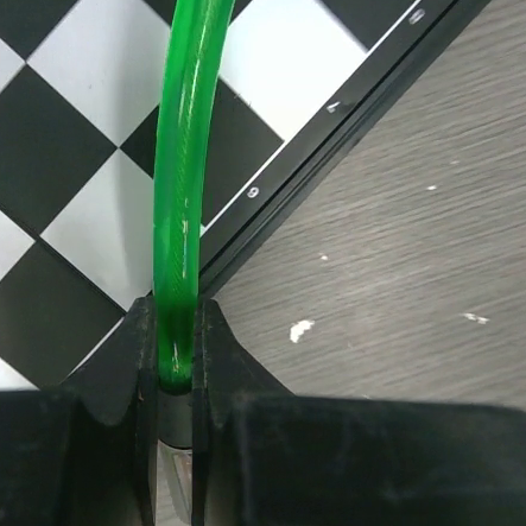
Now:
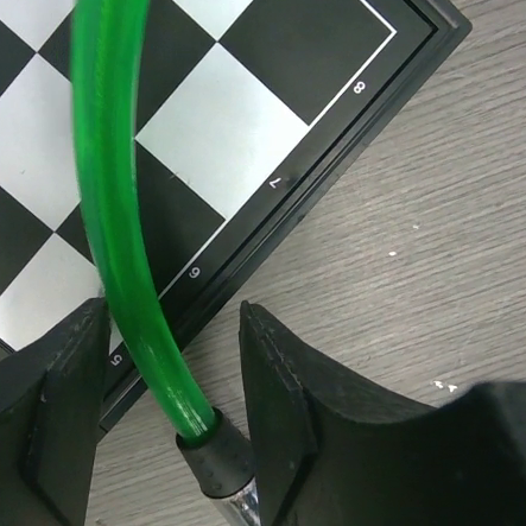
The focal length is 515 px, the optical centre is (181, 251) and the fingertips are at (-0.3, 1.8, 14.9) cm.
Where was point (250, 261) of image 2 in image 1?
[304, 185]
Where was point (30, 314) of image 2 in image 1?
[89, 230]
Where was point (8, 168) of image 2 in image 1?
[76, 82]
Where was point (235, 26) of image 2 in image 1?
out of view
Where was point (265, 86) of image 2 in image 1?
[329, 8]
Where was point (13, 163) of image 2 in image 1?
[81, 77]
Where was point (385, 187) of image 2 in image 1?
[428, 122]
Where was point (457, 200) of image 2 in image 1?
[495, 137]
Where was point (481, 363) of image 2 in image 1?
[510, 297]
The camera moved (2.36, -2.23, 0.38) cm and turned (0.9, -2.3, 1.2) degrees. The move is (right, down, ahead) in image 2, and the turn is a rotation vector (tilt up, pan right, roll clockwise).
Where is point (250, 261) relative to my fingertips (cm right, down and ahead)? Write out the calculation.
In image 1: (304, 185)
Lens distortion: small
Without the rotation = (304, 185) rotated by (-0.9, 2.3, -1.2) degrees = (324, 190)
Disparity in x = 324 - 250 = 74 px
Pixels from centre = 324 - 181 = 143 px
Depth = (focal length * move right - pixels from centre * move ahead) / disparity = (515 * 2.36 - 143 * 0.38) / 74 = (1215.4 - 54.34) / 74 = 1161.06 / 74 = 15.7 cm
Right of the camera = (x - centre x) * depth / focal length = (250 - 181) * 15.7 / 515 = 2.1 cm
Down from the camera = (y - centre y) * depth / focal length = (261 - 251) * 15.7 / 515 = 0.3 cm
Offset = (right, down, depth) - fingertips = (2.1, 0.3, 15.7) - (-0.3, 1.8, 14.9) = (2.4, -1.5, 0.8) cm
Between the fingers? no
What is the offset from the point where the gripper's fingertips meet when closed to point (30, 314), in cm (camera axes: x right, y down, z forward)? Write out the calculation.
In image 1: (89, 230)
Lens distortion: small
Without the rotation = (89, 230) rotated by (-0.9, 2.3, -1.2) degrees = (110, 240)
Disparity in x = 110 - 30 = 80 px
Pixels from centre = 110 - 181 = -71 px
Depth = (focal length * move right - pixels from centre * move ahead) / disparity = (515 * 2.36 - (-71) * 0.38) / 80 = (1215.4 - (-26.98)) / 80 = 1242.38 / 80 = 15.5 cm
Right of the camera = (x - centre x) * depth / focal length = (30 - 181) * 15.5 / 515 = -4.5 cm
Down from the camera = (y - centre y) * depth / focal length = (314 - 251) * 15.5 / 515 = 1.9 cm
Offset = (right, down, depth) - fingertips = (-4.5, 1.9, 15.5) - (-0.3, 1.8, 14.9) = (-4.2, 0.1, 0.6) cm
Between the fingers? maybe
